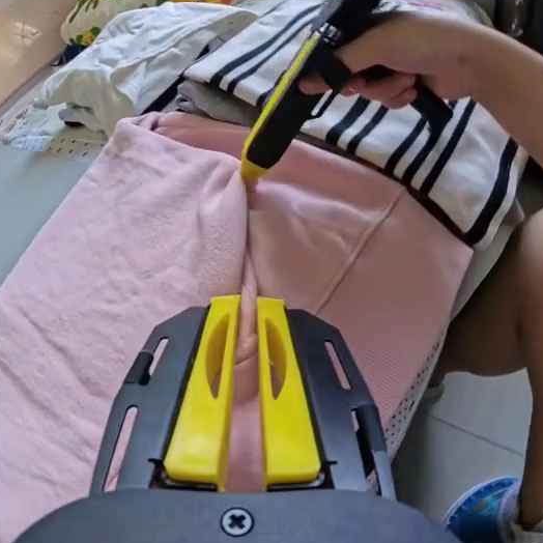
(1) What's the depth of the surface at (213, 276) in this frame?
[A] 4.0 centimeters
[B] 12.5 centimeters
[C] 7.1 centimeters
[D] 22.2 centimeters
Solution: D
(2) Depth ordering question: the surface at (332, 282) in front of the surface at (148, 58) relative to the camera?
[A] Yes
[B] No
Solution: A
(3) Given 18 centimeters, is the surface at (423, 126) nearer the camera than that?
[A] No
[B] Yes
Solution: A
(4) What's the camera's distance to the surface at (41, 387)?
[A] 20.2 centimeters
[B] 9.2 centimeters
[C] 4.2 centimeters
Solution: A
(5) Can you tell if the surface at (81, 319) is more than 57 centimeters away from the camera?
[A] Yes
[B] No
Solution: B
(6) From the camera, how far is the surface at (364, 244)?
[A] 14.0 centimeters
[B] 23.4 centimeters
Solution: B
